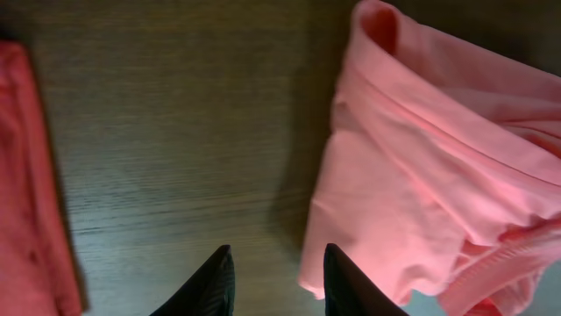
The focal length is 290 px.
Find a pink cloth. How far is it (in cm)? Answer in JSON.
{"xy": [436, 200], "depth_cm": 17.3}
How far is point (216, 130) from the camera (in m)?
0.189
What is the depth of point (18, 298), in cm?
19.3
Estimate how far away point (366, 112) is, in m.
0.167
